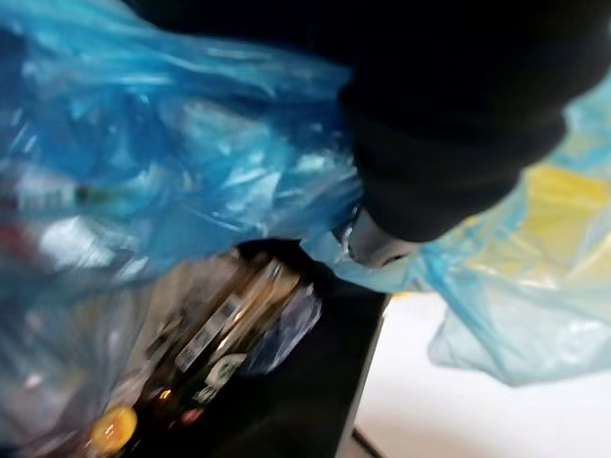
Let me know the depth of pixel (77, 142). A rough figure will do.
10 centimeters
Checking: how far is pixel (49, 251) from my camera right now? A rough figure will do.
10 centimeters
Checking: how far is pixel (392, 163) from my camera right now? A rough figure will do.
7 centimeters
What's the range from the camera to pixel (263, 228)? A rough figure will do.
10 centimeters
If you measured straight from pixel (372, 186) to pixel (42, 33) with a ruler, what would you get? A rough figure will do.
10 centimeters
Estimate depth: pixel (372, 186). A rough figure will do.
7 centimeters
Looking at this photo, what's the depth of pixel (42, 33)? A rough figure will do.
8 centimeters
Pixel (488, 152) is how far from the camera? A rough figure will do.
6 centimeters
